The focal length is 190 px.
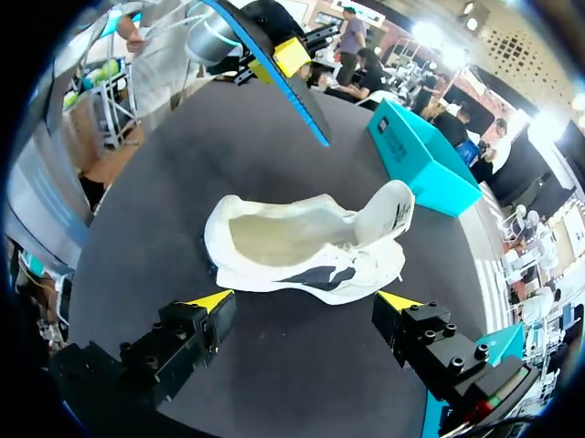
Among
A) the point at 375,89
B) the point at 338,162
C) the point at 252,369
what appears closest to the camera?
the point at 252,369

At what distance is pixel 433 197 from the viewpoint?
1.419 feet

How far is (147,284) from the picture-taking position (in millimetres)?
189

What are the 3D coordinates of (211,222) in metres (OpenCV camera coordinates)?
(-0.083, -0.002, 0.157)

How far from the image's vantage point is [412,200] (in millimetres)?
154

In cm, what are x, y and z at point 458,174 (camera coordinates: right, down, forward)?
(53.1, -17.3, 49.7)

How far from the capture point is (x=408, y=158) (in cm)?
41.0

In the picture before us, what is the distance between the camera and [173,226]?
0.244 meters

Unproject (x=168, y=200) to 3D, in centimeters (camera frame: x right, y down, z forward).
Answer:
(-23.0, -4.1, 26.3)

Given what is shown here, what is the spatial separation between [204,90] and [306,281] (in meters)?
0.706

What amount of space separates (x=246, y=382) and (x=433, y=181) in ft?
1.737

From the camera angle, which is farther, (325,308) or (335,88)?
(335,88)

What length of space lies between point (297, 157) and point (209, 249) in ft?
0.980

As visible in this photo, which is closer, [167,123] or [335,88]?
[167,123]

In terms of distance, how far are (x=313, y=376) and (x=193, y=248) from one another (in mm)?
242

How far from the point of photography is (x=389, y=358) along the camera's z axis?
9.12 inches

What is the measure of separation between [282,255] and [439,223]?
0.467m

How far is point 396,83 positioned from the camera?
3.167 meters

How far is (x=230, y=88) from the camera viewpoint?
53.7 cm

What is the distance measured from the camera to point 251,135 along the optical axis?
0.408 metres

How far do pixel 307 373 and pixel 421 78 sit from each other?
4.723 m

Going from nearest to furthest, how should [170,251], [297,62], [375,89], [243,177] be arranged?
1. [297,62]
2. [170,251]
3. [243,177]
4. [375,89]

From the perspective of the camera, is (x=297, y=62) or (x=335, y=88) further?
(x=335, y=88)
